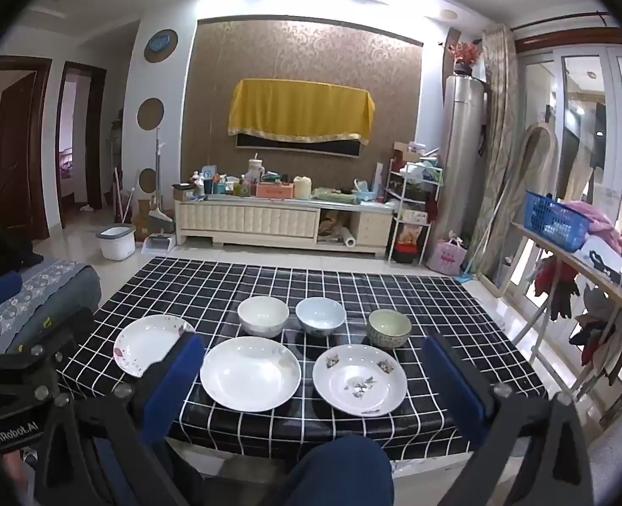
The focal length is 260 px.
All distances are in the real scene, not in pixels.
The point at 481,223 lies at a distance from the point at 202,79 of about 2.7 m.
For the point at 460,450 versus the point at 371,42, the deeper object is the point at 371,42.
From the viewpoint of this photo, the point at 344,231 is 2.2 m away.
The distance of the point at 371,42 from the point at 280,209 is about 1.7 m.
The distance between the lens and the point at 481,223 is 1.9 m.
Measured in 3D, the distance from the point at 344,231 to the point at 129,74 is 2.6 m.
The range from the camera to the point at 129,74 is 1.5 m.
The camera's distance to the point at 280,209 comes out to 1.9 m.
